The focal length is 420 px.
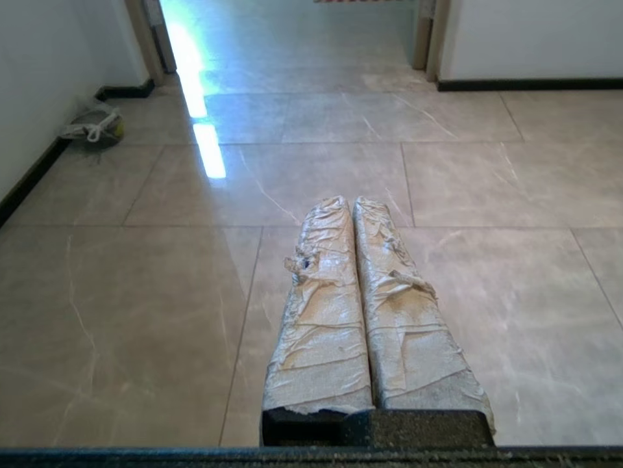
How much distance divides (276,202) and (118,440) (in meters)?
0.703

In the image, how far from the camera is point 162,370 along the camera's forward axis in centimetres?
85.8

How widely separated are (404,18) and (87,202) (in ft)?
6.251

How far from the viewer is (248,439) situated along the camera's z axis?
752mm

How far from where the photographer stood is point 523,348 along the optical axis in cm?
86.2

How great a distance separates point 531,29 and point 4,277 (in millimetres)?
1835

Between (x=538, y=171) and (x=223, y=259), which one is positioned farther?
(x=538, y=171)

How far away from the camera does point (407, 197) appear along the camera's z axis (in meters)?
1.215

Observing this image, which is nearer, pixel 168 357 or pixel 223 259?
pixel 168 357

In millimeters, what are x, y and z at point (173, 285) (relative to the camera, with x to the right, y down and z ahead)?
(-339, 124, 1019)

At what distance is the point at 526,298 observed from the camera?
3.113 feet

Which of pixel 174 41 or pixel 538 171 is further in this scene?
pixel 174 41

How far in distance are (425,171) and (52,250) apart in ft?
3.570

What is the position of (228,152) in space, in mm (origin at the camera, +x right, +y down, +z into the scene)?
(-284, -274, 1414)

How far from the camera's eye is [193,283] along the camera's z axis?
40.14 inches

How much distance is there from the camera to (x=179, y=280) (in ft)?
3.373

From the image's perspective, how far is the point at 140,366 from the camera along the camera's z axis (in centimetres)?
86.5

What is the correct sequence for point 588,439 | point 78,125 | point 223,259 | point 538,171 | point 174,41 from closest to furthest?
point 588,439
point 223,259
point 538,171
point 78,125
point 174,41

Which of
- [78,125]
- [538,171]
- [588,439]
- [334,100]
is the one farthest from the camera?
[334,100]

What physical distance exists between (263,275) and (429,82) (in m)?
1.170

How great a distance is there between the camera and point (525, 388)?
0.802m

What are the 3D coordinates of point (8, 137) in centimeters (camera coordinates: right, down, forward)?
(-90.8, -28.8, 124.1)

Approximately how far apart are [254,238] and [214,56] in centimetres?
128.7
